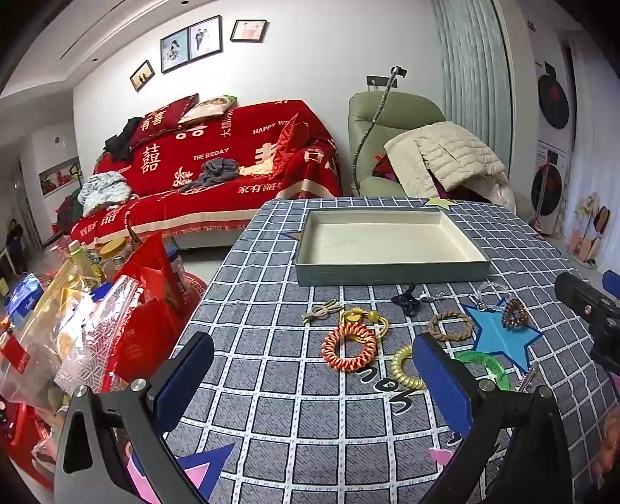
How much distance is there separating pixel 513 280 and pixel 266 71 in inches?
83.59

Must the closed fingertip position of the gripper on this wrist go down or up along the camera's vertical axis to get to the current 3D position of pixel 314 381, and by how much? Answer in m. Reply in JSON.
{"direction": "down", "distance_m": 0.074}

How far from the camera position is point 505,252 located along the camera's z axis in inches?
14.18

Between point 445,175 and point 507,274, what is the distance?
56.8cm

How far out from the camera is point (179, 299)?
573 millimetres

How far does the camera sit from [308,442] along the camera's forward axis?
0.507 ft

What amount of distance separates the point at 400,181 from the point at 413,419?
0.885m

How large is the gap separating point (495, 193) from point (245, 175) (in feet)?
4.670

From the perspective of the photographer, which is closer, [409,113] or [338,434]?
[338,434]

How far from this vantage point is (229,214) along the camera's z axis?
3.893 feet

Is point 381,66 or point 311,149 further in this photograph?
point 381,66

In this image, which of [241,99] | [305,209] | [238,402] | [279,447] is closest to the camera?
[279,447]

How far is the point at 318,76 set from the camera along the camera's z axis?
1.476 m

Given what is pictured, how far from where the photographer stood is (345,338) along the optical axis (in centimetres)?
24.7

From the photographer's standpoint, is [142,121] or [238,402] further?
[142,121]

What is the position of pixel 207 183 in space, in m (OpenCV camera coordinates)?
(-0.647, -0.498, 1.304)

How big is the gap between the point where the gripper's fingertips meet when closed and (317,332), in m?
0.134

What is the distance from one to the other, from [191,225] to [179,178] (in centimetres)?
70.8

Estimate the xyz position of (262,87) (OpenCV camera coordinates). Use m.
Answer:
(-0.415, -1.464, 1.545)

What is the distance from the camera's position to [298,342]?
24.9 cm

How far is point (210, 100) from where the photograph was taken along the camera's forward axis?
4.852 ft

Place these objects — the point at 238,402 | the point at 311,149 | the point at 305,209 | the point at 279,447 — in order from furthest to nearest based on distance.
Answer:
the point at 311,149 > the point at 305,209 > the point at 238,402 > the point at 279,447

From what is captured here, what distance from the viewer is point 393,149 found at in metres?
0.951

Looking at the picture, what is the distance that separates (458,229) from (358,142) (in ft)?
3.575

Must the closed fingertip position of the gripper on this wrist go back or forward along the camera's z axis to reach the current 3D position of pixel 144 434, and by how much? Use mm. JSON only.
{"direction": "back", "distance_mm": 90}

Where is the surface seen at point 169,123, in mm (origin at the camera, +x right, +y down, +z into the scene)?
(-1162, -1153, 1434)

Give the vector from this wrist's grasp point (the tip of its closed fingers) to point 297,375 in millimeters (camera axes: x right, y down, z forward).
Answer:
(-15, 71, 81)
